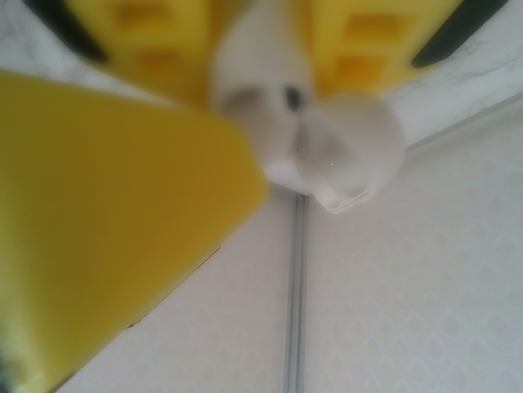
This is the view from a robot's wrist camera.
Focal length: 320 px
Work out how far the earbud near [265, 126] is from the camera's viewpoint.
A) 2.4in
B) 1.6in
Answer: A
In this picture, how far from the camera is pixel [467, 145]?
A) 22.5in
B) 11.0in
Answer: A
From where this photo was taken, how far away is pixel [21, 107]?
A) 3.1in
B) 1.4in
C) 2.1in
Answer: B
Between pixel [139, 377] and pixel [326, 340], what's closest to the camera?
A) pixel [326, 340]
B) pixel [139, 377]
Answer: B
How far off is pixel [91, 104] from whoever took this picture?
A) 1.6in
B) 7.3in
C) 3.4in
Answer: A
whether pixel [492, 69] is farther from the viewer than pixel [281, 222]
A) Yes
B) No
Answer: B
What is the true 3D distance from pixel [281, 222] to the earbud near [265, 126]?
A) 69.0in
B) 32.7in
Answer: B
